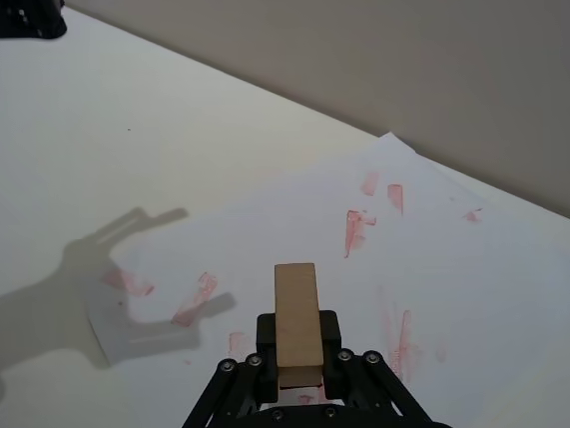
| viewer distance to the spot at pixel x=51, y=48 | 449mm |
| depth order the spot at pixel x=302, y=215 vs the spot at pixel x=275, y=142 - farther | The spot at pixel x=275, y=142 |
| the spot at pixel x=494, y=261 or the spot at pixel x=415, y=99 nearer camera | The spot at pixel x=494, y=261 |
| camera-nearest of the spot at pixel x=552, y=154 and the spot at pixel x=291, y=354 | The spot at pixel x=291, y=354 |
